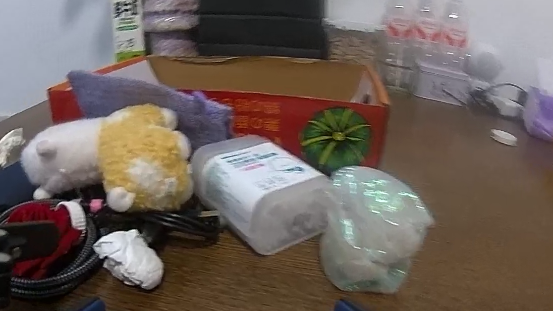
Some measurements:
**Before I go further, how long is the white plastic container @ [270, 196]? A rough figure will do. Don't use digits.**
Four inches.

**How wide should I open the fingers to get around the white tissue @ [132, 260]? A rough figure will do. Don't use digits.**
One inch.

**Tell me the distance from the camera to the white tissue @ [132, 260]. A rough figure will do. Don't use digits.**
Eight inches.

